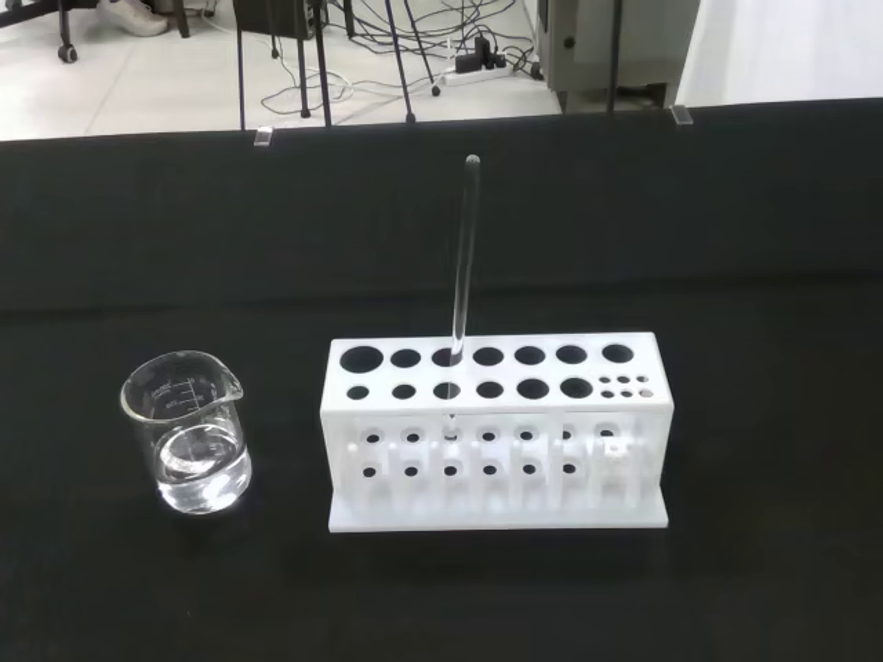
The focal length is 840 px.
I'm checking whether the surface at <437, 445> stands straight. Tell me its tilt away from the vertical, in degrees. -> 3 deg
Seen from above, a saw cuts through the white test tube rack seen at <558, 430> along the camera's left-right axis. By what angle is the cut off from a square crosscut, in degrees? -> 87 deg
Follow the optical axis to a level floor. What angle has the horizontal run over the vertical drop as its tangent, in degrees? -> 49 deg
